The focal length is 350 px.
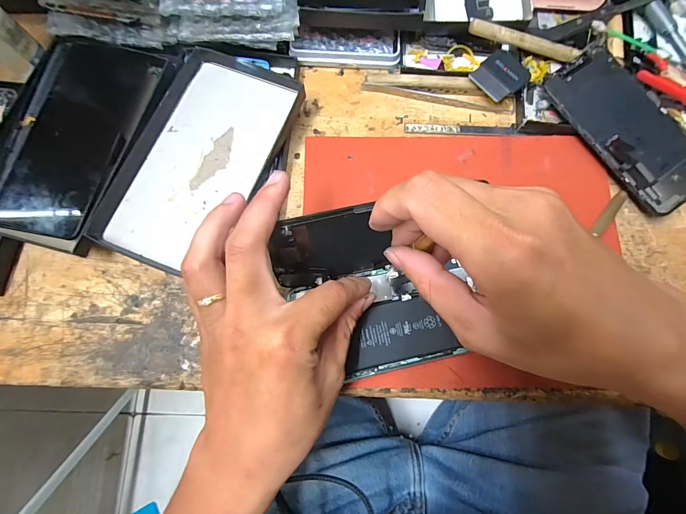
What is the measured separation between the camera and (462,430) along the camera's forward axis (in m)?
0.44

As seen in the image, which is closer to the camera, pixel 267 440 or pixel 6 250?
pixel 267 440

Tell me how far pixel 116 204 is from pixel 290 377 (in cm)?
19.9

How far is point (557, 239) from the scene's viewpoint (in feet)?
0.44

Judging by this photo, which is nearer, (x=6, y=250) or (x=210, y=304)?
(x=210, y=304)

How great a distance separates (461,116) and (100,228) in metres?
0.30

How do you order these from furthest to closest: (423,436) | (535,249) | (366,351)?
(423,436), (366,351), (535,249)

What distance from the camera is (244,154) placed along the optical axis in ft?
0.92

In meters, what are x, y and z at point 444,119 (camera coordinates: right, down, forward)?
(0.091, -0.123, 0.304)

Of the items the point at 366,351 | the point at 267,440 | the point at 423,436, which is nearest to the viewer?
the point at 267,440

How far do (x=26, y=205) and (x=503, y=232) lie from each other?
0.32m

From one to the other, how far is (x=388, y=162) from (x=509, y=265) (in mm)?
185

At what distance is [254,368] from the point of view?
18.2 centimetres

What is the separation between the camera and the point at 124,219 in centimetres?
27.4

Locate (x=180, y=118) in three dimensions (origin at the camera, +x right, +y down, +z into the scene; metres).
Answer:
(-0.132, -0.113, 0.289)

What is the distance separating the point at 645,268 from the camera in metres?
0.27

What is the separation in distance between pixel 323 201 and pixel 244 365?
0.492ft

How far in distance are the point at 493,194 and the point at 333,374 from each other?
0.448 ft

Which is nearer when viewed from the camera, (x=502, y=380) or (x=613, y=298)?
(x=613, y=298)

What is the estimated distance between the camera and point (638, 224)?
0.28m

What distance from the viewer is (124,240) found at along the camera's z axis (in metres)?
0.27

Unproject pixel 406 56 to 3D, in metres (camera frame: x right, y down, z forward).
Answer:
(0.058, -0.184, 0.313)

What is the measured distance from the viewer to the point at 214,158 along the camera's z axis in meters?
0.28
